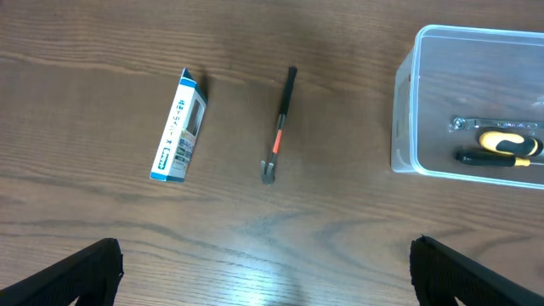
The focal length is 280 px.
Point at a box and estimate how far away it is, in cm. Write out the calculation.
Position in the image: (180, 134)
Opposite edges: (165, 180), (196, 84)
Apparent size = sqrt((196 - 165)^2 + (180 - 84)^2) = 101 px
Actual size ≈ 13.0 cm
Depth = focal length * actual size / apparent size = 280 * 13.0 / 101 = 36.0 cm
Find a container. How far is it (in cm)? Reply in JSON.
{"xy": [471, 70], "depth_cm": 42.2}
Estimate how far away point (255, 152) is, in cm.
41.6
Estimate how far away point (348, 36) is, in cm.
44.2
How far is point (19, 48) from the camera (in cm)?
46.0
